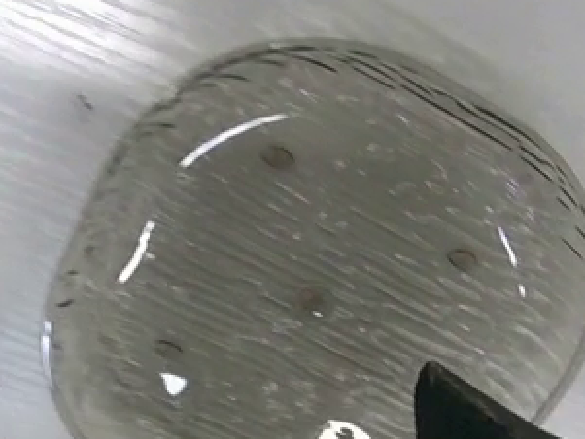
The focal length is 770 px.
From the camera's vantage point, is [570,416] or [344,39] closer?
[344,39]

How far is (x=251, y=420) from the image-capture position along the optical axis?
23.6 centimetres

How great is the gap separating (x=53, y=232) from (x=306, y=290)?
0.246 ft

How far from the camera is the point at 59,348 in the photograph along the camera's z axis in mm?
222

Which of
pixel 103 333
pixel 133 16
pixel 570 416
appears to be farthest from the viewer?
pixel 570 416

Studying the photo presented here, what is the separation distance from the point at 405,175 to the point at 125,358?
0.322ft

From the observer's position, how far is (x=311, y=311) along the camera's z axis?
0.748 feet

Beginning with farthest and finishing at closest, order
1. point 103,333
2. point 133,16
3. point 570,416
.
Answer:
point 570,416
point 103,333
point 133,16

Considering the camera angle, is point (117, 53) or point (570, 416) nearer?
point (117, 53)

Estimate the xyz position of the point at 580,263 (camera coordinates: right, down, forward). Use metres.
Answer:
(0.085, 0.013, 0.233)

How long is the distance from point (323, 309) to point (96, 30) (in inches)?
3.99

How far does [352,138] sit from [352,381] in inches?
2.96

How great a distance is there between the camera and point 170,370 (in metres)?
0.228

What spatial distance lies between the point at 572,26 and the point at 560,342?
3.68 inches

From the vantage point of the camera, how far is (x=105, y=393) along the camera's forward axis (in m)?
0.227

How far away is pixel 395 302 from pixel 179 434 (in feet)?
0.258

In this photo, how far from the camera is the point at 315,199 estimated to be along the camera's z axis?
0.718 feet

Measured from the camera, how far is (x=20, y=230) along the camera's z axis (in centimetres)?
21.1

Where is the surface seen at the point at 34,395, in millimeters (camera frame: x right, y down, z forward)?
(-79, 54, 225)

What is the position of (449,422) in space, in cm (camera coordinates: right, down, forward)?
(2.5, 3.3, 12.4)

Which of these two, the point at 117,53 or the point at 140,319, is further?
the point at 140,319

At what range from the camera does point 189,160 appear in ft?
0.694

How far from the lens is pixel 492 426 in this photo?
10.8 centimetres
